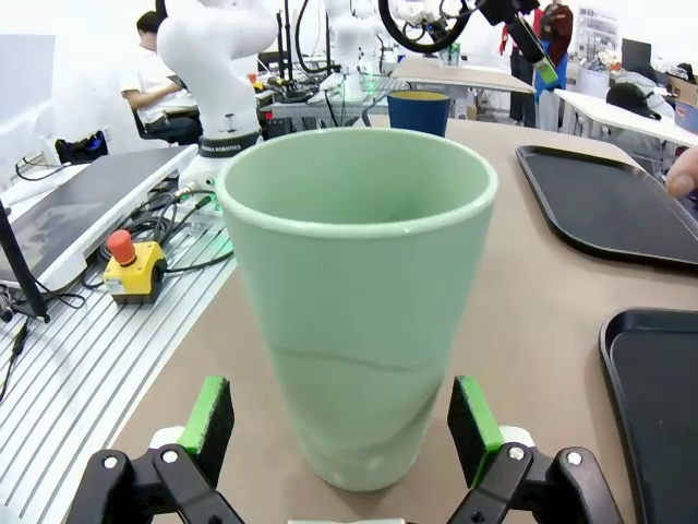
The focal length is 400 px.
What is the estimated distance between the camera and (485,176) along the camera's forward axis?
0.387ft

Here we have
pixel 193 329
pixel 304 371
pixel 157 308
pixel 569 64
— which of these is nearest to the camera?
pixel 304 371

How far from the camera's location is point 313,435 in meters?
0.15

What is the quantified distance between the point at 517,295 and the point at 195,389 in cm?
26.8

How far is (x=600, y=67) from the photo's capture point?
133.77 inches

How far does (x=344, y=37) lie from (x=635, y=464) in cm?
187.5

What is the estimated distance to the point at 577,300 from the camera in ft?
1.01

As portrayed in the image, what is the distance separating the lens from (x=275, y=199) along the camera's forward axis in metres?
0.15

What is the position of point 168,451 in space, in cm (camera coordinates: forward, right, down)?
(8.5, -4.6, 4.6)

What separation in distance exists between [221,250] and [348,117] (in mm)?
1174

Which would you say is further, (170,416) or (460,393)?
(170,416)

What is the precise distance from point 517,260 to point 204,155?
589mm

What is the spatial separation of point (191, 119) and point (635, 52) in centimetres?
383.8

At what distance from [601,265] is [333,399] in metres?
0.35

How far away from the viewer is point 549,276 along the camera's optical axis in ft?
1.10

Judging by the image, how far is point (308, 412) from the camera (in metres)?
0.14

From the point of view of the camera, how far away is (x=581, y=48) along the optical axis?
3.64 m

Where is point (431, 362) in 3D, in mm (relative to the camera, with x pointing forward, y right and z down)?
(123, 26, 30)

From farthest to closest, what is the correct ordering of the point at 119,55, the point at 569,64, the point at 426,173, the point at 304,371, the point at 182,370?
the point at 569,64
the point at 119,55
the point at 182,370
the point at 426,173
the point at 304,371

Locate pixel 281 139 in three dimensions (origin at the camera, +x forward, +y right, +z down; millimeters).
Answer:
(143, -26, -50)

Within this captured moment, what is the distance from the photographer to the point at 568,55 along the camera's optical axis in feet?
12.31

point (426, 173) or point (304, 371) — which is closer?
point (304, 371)

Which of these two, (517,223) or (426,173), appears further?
(517,223)
